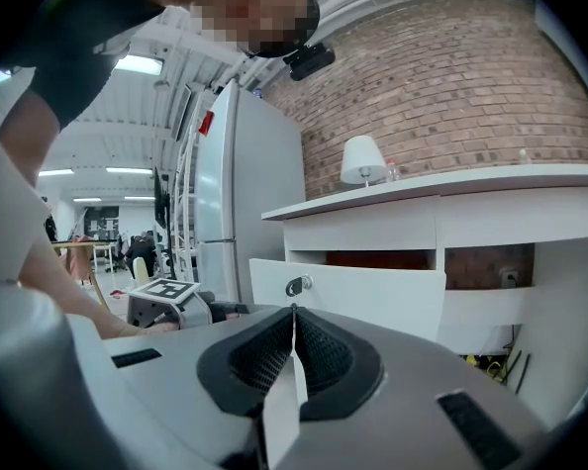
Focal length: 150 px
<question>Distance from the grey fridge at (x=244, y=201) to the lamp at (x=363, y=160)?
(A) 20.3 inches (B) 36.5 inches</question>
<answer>(A)</answer>
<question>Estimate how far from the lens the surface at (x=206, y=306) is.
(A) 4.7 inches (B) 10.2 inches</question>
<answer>(A)</answer>
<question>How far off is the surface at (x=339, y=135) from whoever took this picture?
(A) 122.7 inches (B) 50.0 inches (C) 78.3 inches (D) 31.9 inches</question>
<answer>(D)</answer>
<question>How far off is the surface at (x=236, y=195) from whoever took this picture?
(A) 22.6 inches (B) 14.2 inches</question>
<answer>(A)</answer>
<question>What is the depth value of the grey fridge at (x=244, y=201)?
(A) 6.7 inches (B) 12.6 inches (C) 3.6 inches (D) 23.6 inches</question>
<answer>(D)</answer>
